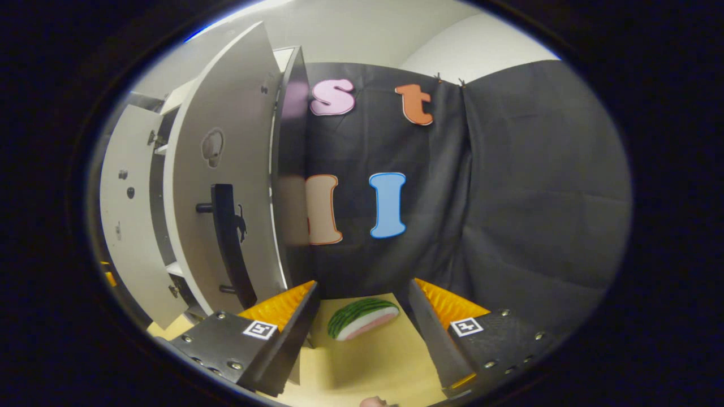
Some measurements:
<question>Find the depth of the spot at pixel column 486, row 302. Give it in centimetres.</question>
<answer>Roughly 62.5 cm.</answer>
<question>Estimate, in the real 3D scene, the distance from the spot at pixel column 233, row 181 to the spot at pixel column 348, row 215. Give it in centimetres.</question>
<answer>It comes to 57.8 cm.</answer>
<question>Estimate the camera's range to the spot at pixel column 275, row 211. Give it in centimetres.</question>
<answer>Depth: 34.4 cm.</answer>
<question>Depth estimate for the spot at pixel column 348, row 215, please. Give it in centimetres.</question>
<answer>That's 75.9 cm.</answer>
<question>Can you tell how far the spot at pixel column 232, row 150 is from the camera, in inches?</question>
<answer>Roughly 7.2 in.</answer>
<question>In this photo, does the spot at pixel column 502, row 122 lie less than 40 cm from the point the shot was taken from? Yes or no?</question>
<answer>no</answer>
